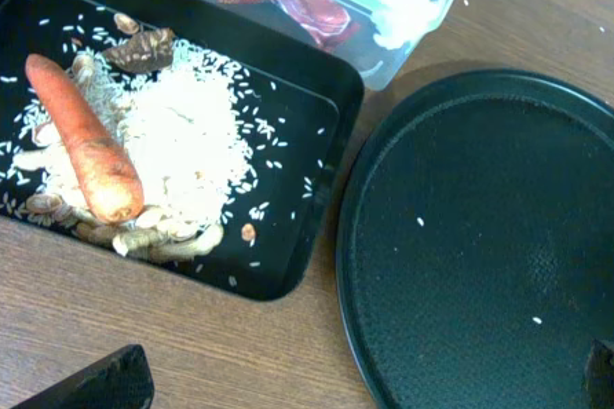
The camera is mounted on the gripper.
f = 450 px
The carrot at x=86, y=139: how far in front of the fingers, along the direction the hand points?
18.3 centimetres
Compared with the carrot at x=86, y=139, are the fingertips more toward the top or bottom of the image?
bottom
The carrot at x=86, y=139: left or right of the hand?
left
